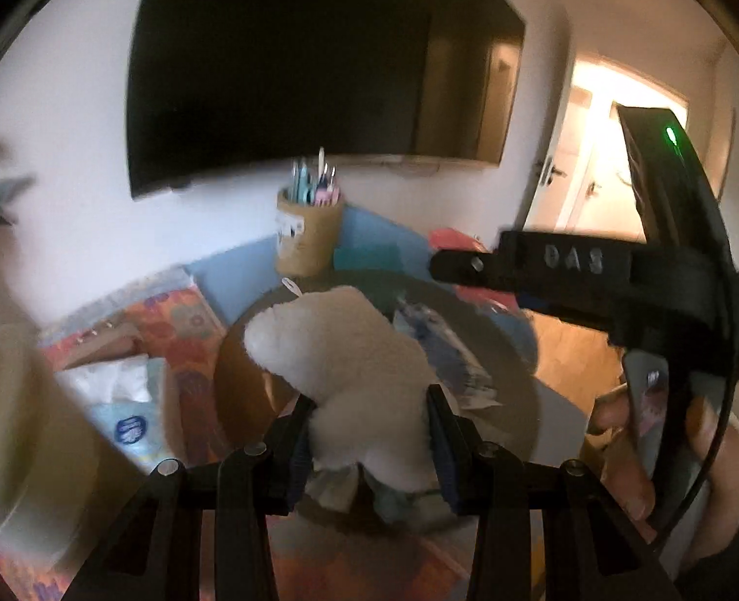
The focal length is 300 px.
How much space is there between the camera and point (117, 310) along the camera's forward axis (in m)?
0.308

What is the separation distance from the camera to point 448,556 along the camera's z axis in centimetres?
15.9

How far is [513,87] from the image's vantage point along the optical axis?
0.657 m

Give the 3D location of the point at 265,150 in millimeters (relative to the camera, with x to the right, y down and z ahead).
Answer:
(-133, -194, 335)

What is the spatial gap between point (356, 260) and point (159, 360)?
0.290 metres

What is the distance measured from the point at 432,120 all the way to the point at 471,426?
0.603m

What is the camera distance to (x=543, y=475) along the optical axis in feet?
0.212

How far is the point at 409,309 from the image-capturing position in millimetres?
283

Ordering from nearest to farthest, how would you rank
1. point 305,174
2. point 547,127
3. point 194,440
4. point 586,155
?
point 194,440 → point 305,174 → point 547,127 → point 586,155

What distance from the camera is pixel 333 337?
0.113 m

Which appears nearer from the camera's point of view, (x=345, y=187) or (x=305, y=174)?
(x=305, y=174)

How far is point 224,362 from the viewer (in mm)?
208

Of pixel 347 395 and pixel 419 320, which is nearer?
pixel 347 395

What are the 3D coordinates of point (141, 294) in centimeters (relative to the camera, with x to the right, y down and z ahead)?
(-33.0, -1.3, 34.2)

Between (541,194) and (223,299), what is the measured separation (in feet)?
5.200

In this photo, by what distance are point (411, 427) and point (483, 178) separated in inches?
45.18

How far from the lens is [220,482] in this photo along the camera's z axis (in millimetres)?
59

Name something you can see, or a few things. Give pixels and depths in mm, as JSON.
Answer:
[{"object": "round dark basket", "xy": [513, 374], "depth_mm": 250}, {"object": "tissue pack", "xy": [123, 404], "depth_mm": 162}, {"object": "brown pen holder", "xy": [310, 233], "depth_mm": 382}, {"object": "floral cloth", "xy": [178, 341], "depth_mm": 291}, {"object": "fluffy white plush toy", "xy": [346, 365], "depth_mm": 111}]
